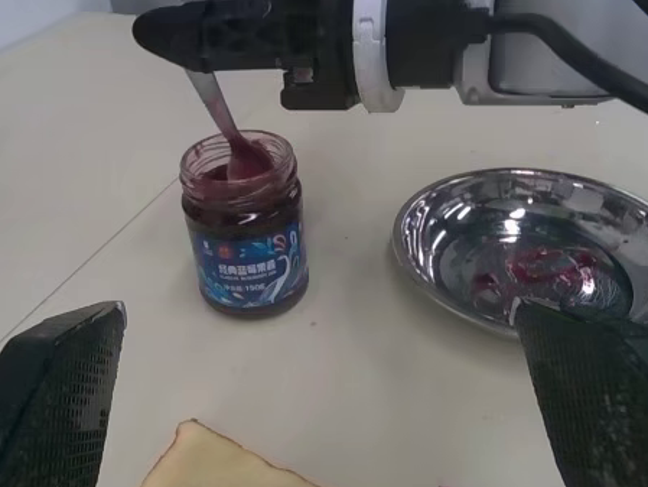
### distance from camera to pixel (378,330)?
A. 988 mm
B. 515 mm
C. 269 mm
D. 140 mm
C

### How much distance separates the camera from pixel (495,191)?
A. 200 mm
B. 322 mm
B

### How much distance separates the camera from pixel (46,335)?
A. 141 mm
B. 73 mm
B

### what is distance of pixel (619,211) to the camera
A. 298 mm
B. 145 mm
A

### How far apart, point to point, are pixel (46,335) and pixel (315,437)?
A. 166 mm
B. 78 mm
A

